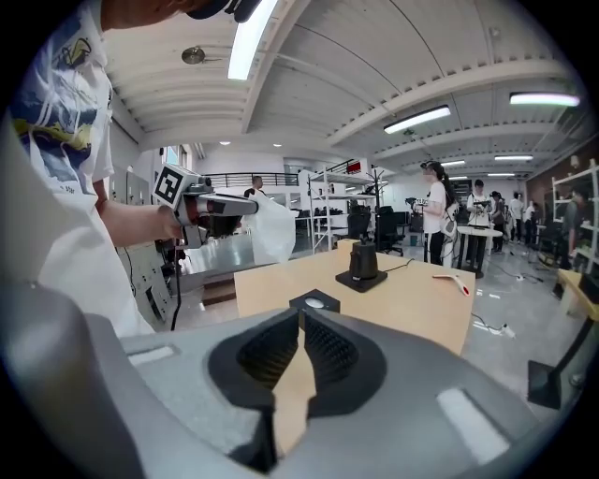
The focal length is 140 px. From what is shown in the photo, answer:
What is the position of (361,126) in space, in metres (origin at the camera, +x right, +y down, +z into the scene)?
(1.098, -2.058, 2.078)

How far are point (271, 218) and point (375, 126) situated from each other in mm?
3385

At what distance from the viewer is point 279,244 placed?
253 millimetres

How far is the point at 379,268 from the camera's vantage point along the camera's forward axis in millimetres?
741

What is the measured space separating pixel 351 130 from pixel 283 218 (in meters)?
3.047

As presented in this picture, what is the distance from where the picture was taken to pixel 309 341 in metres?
0.096

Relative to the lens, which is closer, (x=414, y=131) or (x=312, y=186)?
(x=414, y=131)

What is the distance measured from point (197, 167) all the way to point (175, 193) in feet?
22.909

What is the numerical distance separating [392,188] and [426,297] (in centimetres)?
593.5

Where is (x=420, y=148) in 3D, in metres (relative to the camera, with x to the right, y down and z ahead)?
(2.969, -2.263, 2.538)

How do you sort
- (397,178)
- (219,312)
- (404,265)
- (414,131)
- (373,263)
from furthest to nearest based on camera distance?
(397,178), (414,131), (219,312), (404,265), (373,263)

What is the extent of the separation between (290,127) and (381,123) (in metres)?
1.823

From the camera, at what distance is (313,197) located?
122.32 inches

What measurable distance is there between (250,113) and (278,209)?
91.74 inches

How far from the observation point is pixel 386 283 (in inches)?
22.54

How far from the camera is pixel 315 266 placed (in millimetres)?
894

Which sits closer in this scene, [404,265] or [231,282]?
[404,265]

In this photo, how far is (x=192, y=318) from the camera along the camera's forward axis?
4.547ft

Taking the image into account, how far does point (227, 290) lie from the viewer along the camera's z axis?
6.397 ft

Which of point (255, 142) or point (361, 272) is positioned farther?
point (255, 142)

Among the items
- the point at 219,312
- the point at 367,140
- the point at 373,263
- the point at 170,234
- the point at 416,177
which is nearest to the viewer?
the point at 170,234

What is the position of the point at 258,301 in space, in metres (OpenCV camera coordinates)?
(-0.178, 0.261, 0.541)

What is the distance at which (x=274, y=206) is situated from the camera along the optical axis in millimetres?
253
